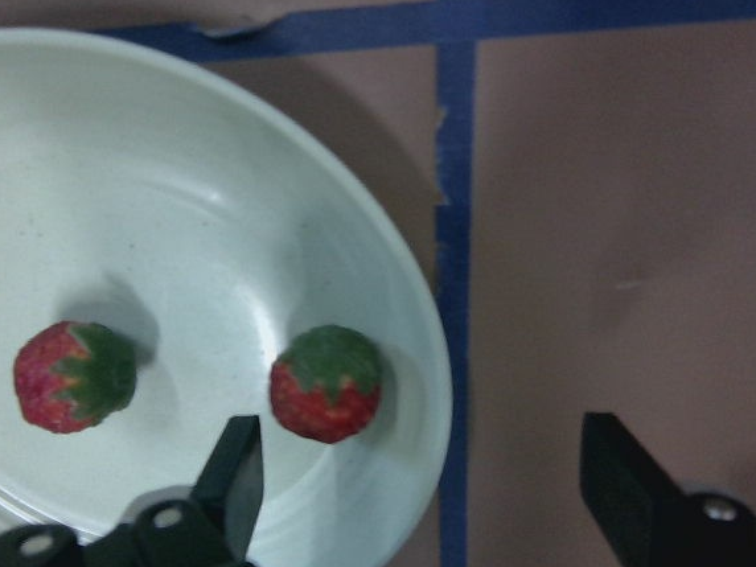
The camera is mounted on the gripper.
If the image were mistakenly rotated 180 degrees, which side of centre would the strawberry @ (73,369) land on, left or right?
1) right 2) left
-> 1) right
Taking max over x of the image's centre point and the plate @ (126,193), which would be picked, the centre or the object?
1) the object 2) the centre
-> 2) the centre
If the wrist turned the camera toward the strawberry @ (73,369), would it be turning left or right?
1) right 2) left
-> 2) left
